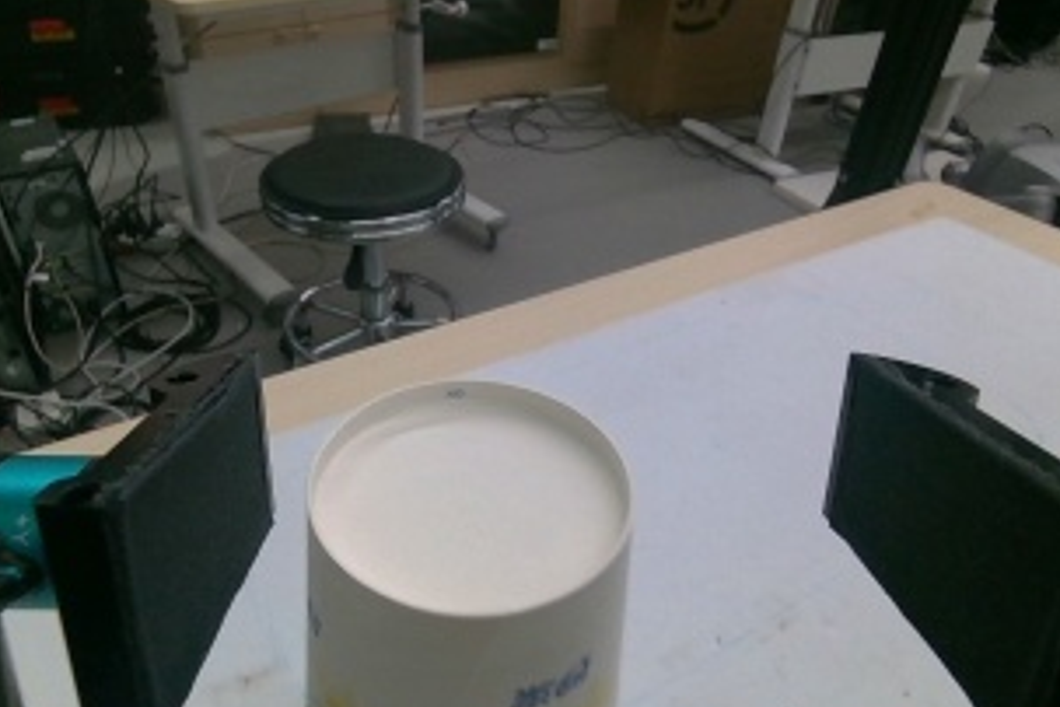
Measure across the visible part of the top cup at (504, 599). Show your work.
Real span ≈ 5.0 cm
Endpoints: (308, 591), (623, 604)
Span in pixels = sqrt((623 - 308)^2 + (604 - 591)^2) = 315 px
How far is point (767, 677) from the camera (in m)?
0.292
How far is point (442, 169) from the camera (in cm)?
119.4
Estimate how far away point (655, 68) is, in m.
2.417
